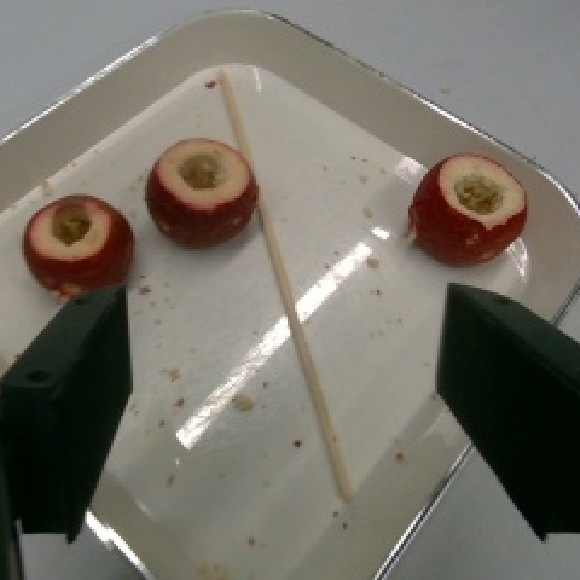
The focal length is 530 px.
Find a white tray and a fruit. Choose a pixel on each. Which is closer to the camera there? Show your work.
White tray: at (216, 506), depth: about 12.3 cm
Fruit: at (470, 204), depth: about 14.7 cm
Compare the depths: 12.3 < 14.7
Closer: white tray
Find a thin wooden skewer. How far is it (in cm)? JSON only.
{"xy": [341, 477], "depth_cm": 12.6}
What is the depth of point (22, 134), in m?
0.158
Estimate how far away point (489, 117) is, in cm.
18.8
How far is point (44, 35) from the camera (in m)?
0.207
